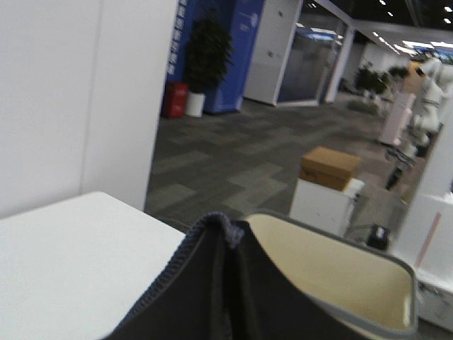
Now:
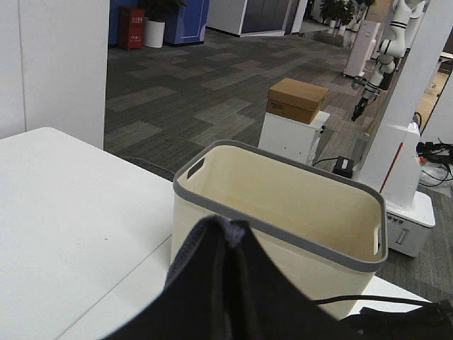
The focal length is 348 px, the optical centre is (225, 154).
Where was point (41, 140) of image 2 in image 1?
[93, 202]
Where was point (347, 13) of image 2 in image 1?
[382, 84]
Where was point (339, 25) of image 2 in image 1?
[373, 94]
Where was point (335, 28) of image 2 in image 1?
[369, 98]
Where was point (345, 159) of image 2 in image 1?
[381, 228]
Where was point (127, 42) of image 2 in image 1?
[169, 112]
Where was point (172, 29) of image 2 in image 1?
[211, 100]
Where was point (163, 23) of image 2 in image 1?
[203, 95]
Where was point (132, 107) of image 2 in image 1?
[170, 170]
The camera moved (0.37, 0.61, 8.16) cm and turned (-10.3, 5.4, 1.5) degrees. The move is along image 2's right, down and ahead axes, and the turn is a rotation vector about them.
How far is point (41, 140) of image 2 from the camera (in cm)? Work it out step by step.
In image 1: (93, 202)
Lens distortion: small
Corrected for the turn = (93, 202) rotated by (10.3, -5.4, -1.5) degrees = (56, 144)
Disparity in x = 56 - 41 = 15 px
Pixels from centre = 56 - 225 = -169 px
Depth = (focal length * move right - pixels from centre * move ahead) / disparity = (348 * 0.37 - (-169) * 8.16) / 15 = (128.76 - (-1379.04)) / 15 = 1507.8 / 15 = 100.5 cm
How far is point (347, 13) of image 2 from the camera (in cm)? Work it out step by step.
In image 1: (382, 84)
Lens distortion: small
Corrected for the turn = (382, 84) rotated by (10.3, -5.4, -1.5) degrees = (349, 16)
Disparity in y = 16 - 13 = 3 px, too small to triangulate
Estimated depth ≈ 677.5 cm
